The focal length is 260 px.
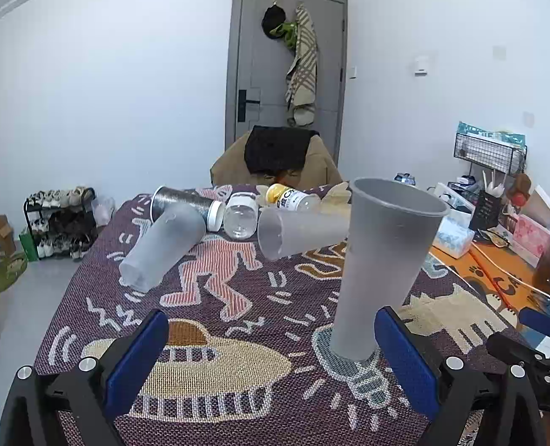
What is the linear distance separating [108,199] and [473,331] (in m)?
2.113

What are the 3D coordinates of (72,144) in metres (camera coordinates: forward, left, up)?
(1.409, 1.474, 0.603)

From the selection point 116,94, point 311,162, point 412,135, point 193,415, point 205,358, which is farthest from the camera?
point 116,94

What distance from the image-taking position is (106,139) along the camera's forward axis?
1497mm

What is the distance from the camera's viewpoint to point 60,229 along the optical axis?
146.7 cm

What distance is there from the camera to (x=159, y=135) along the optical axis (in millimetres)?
1617

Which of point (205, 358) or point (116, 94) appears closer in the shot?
point (205, 358)

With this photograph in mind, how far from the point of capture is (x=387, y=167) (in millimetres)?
1441

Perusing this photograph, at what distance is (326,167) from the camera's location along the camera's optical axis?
3.404ft

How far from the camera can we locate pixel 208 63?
150.3cm

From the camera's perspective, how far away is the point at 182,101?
61.71 inches

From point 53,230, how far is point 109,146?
0.786 metres

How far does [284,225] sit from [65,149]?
1.948 m

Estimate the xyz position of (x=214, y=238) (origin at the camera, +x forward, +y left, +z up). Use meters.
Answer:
(0.486, 0.116, -0.030)

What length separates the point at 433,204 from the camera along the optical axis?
0.199 meters

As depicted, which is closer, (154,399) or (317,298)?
(154,399)

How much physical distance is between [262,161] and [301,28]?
1158 millimetres

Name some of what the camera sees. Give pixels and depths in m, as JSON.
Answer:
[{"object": "bench", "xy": [228, 439], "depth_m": 0.160}, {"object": "cup", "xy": [382, 271], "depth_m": 0.188}]
